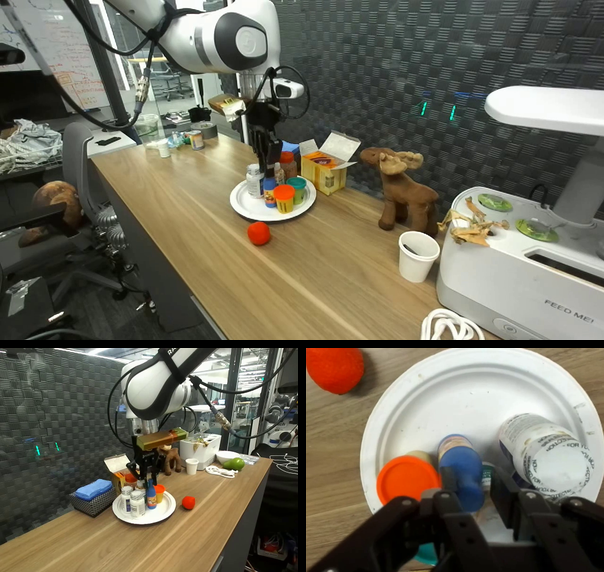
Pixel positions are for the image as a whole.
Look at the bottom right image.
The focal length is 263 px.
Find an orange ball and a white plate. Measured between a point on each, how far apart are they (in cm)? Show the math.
Orange ball: at (334, 365), depth ≈ 19.8 cm
White plate: at (481, 357), depth ≈ 21.0 cm
Gap in the image plane ≈ 11.4 cm
Depth gap = 21.0 - 19.8 = 1.2 cm
Straight-line distance = sqrt(gap in the image plane^2 + depth gap^2) = sqrt(11.4^2 + 1.2^2) = 11.5 cm
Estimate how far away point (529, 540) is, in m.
0.105
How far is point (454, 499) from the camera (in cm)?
12.5
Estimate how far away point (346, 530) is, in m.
0.287
